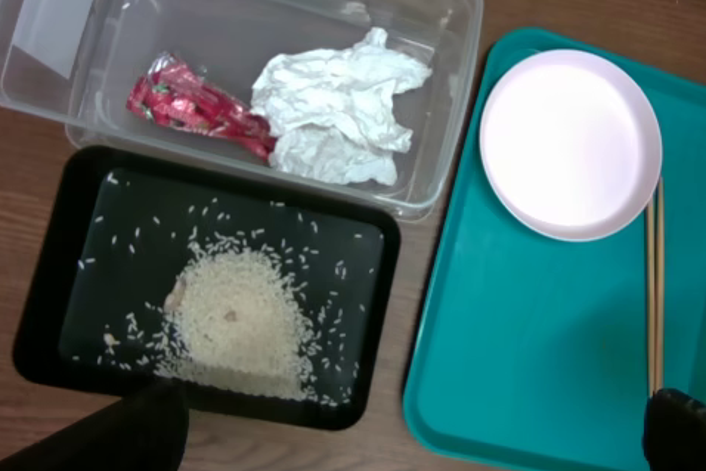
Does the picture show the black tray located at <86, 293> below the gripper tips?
No.
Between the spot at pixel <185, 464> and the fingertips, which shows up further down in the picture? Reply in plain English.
In the picture, the spot at pixel <185, 464> appears further down.
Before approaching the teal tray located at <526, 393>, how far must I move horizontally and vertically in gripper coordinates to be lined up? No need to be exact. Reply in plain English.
The gripper should go 10 centimetres right and 26 centimetres down.
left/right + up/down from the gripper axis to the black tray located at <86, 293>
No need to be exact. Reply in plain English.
You'd move 28 centimetres left and 15 centimetres down.
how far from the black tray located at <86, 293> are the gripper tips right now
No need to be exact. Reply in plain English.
Something like 41 centimetres.
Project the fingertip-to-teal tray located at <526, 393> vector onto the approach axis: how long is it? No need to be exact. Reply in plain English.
28 centimetres ahead.
